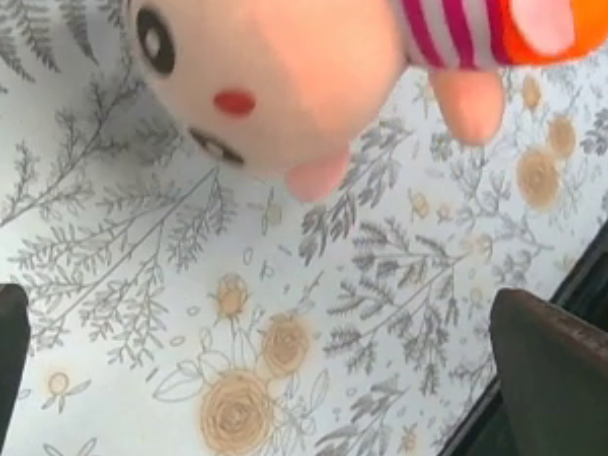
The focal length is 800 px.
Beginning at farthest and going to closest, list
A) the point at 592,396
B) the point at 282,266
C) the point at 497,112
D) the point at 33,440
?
1. the point at 282,266
2. the point at 33,440
3. the point at 497,112
4. the point at 592,396

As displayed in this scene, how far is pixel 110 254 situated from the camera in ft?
1.13

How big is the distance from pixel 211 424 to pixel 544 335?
0.871 feet

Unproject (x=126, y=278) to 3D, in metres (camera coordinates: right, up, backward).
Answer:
(-0.078, -0.022, -0.348)

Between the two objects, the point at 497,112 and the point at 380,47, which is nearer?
the point at 380,47

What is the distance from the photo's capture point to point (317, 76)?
0.768ft

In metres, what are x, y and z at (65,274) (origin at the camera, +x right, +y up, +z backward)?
(-0.101, -0.020, -0.332)

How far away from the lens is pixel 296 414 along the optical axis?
0.40 metres

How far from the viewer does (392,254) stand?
0.44 meters

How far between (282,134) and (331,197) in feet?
0.57

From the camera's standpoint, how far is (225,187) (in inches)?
15.01

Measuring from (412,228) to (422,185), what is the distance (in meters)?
0.03

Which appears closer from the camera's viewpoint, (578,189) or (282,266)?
(282,266)

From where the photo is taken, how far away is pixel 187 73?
0.24 meters

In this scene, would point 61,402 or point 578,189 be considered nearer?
point 61,402

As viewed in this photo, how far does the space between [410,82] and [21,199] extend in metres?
0.23

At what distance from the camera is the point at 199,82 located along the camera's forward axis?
0.24 m

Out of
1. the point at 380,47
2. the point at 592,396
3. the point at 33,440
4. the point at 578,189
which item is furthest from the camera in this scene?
the point at 578,189

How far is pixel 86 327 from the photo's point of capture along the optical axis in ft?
1.10

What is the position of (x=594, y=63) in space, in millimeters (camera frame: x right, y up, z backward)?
(204, 116, -566)

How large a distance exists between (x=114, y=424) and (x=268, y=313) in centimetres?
9.2

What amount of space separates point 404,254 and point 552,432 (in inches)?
12.77

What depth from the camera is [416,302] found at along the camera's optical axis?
447 mm
